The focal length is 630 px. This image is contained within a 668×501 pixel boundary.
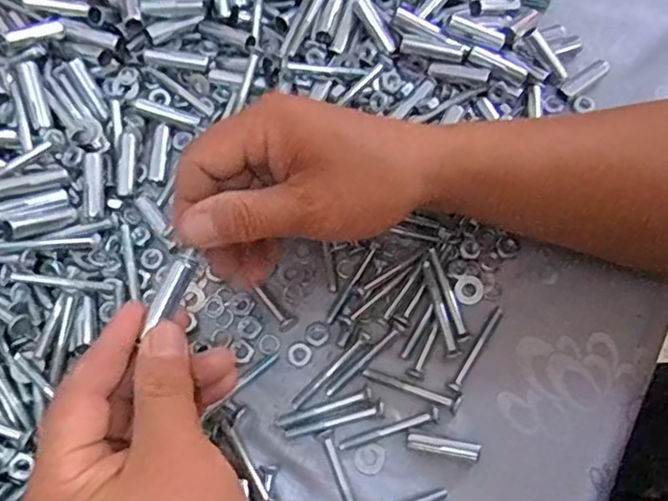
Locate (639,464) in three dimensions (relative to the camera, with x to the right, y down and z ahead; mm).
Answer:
(247, 173, 494)

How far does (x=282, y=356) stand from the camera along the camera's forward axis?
1.189 ft

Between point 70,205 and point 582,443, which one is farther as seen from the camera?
point 70,205

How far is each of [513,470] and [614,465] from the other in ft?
0.19

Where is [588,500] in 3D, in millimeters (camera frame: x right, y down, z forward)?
(136, 134, 329)

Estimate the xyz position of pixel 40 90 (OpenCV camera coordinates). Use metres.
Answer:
(-0.176, -0.097, 0.398)

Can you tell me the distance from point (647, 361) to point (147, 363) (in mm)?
269

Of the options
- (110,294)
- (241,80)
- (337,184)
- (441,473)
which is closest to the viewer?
(337,184)

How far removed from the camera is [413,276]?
362 millimetres

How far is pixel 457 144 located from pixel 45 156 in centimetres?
24.5

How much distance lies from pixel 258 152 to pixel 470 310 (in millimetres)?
155

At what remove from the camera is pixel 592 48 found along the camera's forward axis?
0.42 meters

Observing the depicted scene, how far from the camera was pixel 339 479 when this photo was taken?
0.34 meters

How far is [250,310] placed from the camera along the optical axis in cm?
37.2

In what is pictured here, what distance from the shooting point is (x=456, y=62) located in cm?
39.9

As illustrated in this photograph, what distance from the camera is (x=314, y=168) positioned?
294 millimetres

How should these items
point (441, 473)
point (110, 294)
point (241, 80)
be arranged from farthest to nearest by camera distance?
point (241, 80) → point (110, 294) → point (441, 473)

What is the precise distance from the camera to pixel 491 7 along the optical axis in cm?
42.1

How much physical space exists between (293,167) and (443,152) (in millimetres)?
73

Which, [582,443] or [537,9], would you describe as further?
[537,9]

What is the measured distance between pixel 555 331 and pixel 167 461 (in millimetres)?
222

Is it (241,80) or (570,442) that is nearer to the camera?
(570,442)

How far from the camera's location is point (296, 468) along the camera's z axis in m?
0.34
